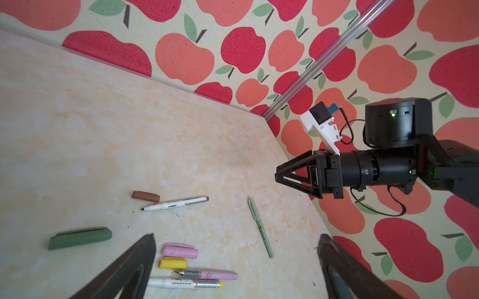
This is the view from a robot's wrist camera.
in-hand camera vertical offset from the tool axis to the lilac-pink pen @ (207, 274) (inches) = 8 down
side shift to align with the white-and-yellow pen @ (185, 283) (inches) = 3 to the left
the lilac-pink cap @ (180, 252) camera range (inches) = 11
horizontal and vertical TCP correction for the lilac-pink cap @ (180, 252) (inches) = 3 to the left and 7 down
the dark green cap @ (80, 237) fingertip range (inches) = 9
